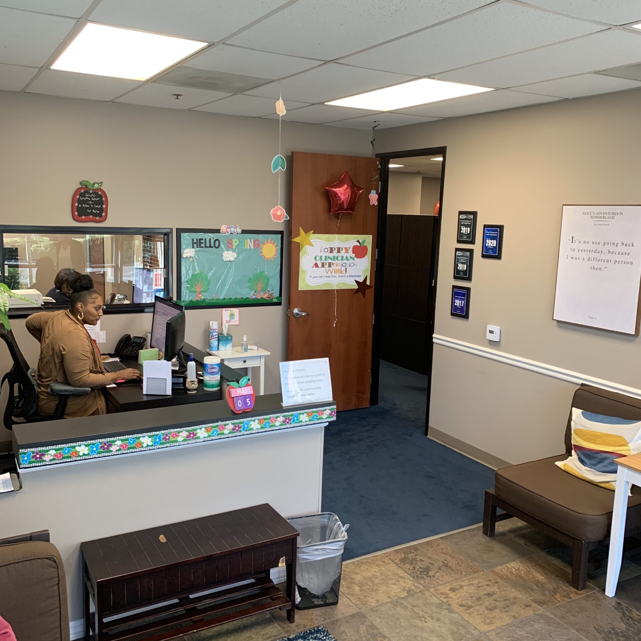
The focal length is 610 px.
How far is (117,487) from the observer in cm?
249

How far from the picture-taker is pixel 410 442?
4.97m

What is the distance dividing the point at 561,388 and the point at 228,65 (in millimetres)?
2813

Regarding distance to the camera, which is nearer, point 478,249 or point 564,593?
point 564,593

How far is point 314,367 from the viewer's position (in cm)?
287

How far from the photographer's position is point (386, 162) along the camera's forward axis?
5.52 meters

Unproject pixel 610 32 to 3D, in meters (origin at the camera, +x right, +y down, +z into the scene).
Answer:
(1.15, -1.14, 2.43)

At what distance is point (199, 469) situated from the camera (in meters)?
2.67

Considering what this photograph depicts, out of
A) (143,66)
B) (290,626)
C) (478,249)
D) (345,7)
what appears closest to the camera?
(345,7)

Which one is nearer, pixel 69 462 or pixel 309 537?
pixel 69 462

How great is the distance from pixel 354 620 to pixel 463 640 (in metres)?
0.47

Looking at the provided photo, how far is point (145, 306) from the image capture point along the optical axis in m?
4.73

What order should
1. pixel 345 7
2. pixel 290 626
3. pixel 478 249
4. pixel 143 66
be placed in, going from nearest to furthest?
pixel 345 7, pixel 290 626, pixel 143 66, pixel 478 249

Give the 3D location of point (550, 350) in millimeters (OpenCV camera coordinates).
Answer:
(1516, 197, 4039)

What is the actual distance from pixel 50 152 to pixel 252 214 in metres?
1.57

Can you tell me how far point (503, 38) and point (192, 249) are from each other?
2.98 metres

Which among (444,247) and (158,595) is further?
(444,247)

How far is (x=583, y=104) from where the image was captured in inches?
147

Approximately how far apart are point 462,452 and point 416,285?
9.14 feet

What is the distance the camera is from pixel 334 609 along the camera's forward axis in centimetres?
279

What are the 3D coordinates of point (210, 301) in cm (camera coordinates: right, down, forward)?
(-89, -15, 500)

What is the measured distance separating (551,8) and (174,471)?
2306 millimetres

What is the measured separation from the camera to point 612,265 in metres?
3.62
